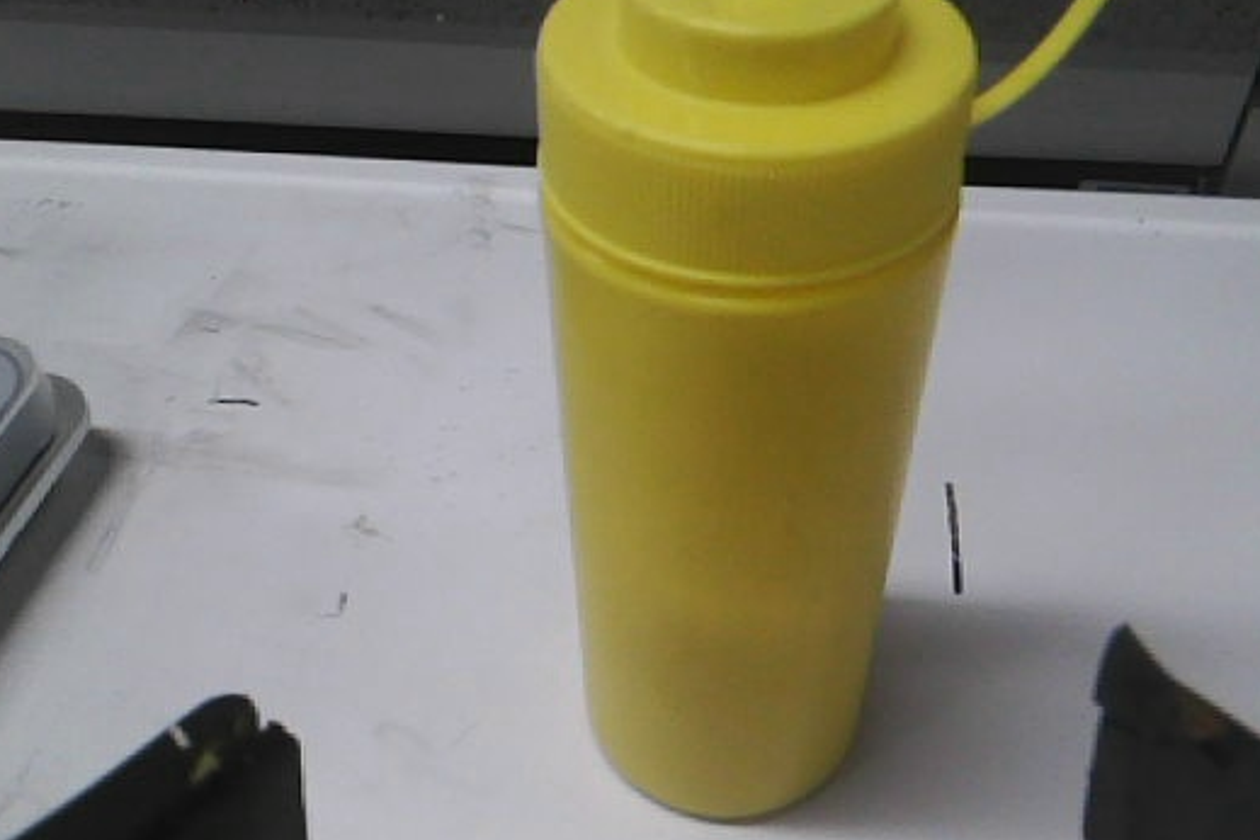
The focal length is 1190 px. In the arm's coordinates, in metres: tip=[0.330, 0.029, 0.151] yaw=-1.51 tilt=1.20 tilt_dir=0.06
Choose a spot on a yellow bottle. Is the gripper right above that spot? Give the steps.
Yellow bottle: pixel (758, 91)
Spot straight below the gripper: below the image
Gap right in the image ≈ 0.011 m
Gap up in the image ≈ 0.075 m
Image right, in the arm's axes = (cos(yaw), sin(yaw)) = (cos(-1.51), sin(-1.51)) = (0.061, -0.998)
Image up, in the arm's axes = (-sin(yaw), cos(yaw)) = (0.998, 0.061)
Move = gap right × image right + gap up × image up = 0.011 × (0.061, -0.998) + 0.075 × (0.998, 0.061) = (0.076, -0.006) m
Goal = tip + move = (0.330, 0.029) + (0.076, -0.006) = (0.406, 0.023) m
Distance to move = √(0.076² + (-0.006)²) = 0.076 m
Lined up (within 0.02 m)? 0.076 ≥ 0.02, so no
